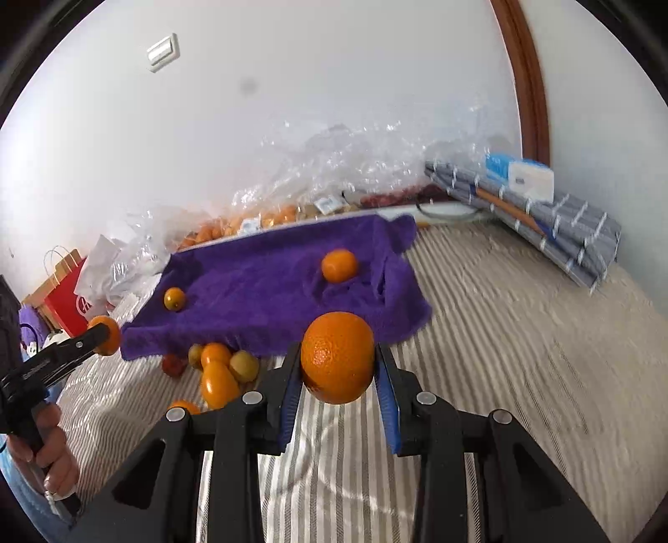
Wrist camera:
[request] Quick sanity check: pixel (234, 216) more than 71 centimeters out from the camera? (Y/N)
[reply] N
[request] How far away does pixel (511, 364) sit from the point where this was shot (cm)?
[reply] Estimated at 16.1 centimeters.
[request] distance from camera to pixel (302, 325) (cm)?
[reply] 20.3 centimeters or so.
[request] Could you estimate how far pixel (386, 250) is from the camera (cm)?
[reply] The depth is 26.1 centimeters.
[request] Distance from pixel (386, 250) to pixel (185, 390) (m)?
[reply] Best guess: 0.250 meters.
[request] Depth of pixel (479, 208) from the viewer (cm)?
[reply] I'd say 31.8 centimeters.
